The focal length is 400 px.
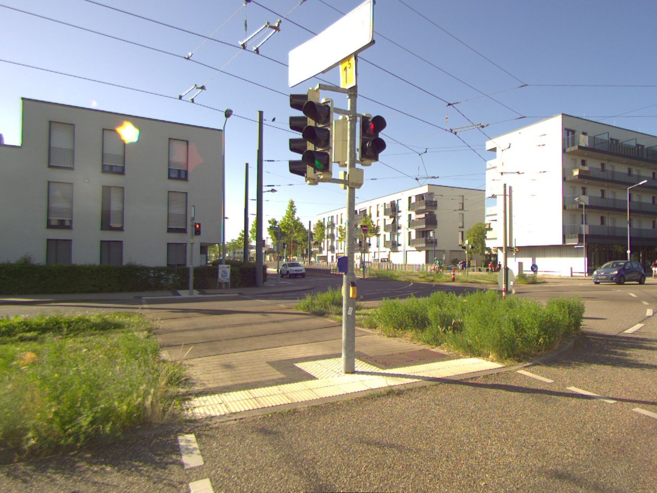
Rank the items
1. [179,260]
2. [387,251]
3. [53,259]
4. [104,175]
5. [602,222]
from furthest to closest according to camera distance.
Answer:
[387,251] → [602,222] → [179,260] → [104,175] → [53,259]

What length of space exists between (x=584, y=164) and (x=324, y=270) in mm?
30511

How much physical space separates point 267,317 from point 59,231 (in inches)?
663

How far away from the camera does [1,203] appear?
67.3 feet

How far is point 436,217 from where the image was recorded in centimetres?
6478

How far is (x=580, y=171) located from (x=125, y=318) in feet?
145

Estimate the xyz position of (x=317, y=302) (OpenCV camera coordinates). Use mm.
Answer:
(-306, 1538, 11600)

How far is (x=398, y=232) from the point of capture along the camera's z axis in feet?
236

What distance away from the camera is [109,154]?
2272 centimetres

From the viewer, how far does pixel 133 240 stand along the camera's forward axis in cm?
2298

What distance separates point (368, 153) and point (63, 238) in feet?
71.3

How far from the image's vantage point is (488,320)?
6.18m

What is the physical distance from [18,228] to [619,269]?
33390 mm

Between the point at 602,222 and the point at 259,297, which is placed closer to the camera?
the point at 259,297

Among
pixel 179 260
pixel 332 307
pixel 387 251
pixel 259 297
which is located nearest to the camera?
pixel 332 307

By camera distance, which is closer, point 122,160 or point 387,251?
point 122,160

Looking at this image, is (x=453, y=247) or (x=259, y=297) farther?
(x=453, y=247)

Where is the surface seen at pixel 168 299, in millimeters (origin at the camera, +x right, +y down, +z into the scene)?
(-5705, 1830, 15003)

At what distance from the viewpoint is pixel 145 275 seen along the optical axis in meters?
19.7

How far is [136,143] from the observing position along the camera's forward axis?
2311cm

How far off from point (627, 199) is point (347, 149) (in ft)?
175

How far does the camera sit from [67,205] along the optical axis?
2182cm

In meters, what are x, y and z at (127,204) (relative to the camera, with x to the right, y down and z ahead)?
(-10.84, -2.17, 22.87)
